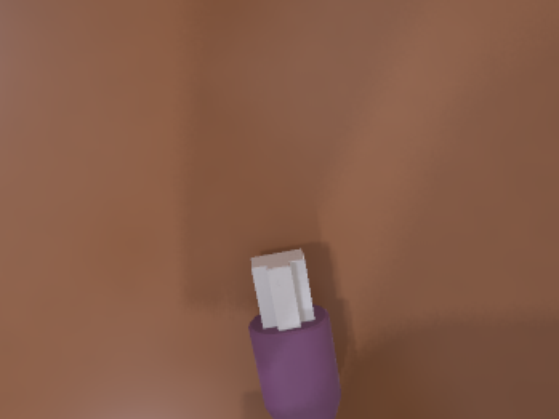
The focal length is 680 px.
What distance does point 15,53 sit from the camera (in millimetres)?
139

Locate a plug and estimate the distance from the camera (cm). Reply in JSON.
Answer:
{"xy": [293, 346], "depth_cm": 14.8}

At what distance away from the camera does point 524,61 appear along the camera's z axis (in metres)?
0.146

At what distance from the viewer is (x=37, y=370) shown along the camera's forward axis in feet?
0.529

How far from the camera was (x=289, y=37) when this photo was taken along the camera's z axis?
0.142 m

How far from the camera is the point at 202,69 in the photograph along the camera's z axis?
0.143m

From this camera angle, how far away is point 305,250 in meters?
0.156

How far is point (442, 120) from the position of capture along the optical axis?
0.489ft

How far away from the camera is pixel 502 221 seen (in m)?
0.157
